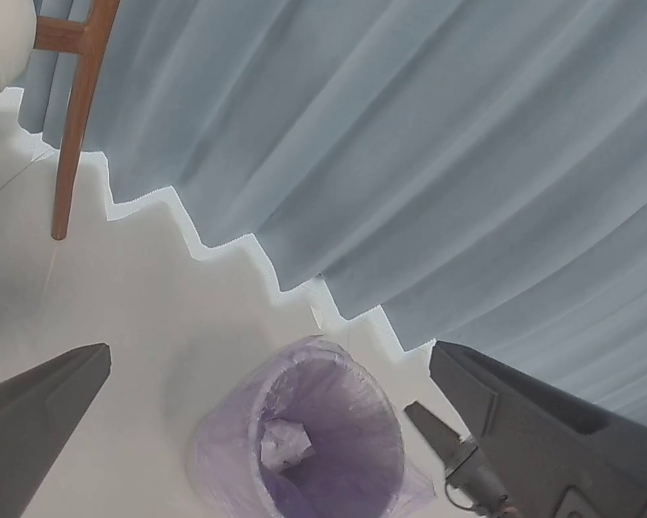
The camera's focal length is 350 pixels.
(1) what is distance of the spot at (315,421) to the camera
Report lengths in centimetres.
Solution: around 48.4 cm
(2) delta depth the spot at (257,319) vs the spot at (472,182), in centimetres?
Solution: around 12.2 cm
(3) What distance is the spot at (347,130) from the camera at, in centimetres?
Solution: around 57.1 cm
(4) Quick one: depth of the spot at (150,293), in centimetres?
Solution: around 56.8 cm
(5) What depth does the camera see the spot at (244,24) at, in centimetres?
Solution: around 41.2 cm
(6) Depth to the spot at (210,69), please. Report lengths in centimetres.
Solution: around 44.7 cm
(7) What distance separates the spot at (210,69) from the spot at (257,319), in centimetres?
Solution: around 48.0 cm
